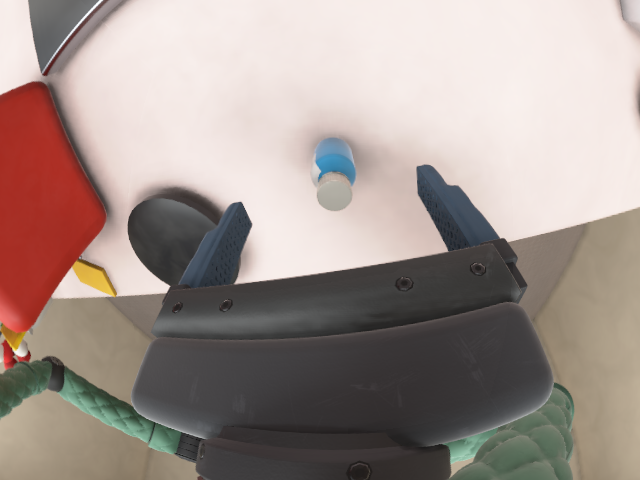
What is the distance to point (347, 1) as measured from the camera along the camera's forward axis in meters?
0.134

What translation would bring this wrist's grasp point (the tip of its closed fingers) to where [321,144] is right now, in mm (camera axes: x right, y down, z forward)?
(-4, -57, 57)

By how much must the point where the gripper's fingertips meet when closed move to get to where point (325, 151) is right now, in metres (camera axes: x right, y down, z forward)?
(-0.001, -0.042, 0.036)

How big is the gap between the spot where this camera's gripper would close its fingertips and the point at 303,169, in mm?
101

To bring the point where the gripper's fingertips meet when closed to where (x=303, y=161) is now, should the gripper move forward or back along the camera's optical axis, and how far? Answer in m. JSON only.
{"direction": "forward", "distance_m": 0.084}

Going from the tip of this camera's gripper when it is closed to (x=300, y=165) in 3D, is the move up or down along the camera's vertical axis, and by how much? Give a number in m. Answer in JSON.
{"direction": "up", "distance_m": 0.047}

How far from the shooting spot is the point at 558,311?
1.457 metres

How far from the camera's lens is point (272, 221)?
0.282 meters

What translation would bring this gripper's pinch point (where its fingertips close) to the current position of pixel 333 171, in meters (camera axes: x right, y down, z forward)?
(0.004, -0.020, 0.016)

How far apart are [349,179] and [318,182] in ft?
0.085

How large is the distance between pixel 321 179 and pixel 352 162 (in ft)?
0.113

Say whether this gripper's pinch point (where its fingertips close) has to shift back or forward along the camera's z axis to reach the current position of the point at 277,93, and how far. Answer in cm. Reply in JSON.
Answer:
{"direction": "forward", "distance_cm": 4.0}

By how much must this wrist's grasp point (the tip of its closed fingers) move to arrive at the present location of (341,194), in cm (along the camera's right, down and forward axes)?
(0.9, -0.3, 1.1)

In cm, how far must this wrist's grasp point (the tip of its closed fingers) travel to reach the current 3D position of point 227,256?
7.0

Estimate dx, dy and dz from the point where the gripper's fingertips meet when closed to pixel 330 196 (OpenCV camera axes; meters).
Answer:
(0.002, -0.002, 0.012)

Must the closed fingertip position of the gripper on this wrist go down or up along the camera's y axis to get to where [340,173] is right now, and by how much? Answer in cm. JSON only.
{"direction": "up", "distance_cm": 1.9}

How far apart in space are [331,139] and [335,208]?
0.261 ft

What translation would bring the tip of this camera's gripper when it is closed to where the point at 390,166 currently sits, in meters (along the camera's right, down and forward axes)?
(0.065, -0.046, 0.083)

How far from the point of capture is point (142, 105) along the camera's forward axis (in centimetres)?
18.6

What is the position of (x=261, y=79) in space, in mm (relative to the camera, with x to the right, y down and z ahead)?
(-52, -142, 182)
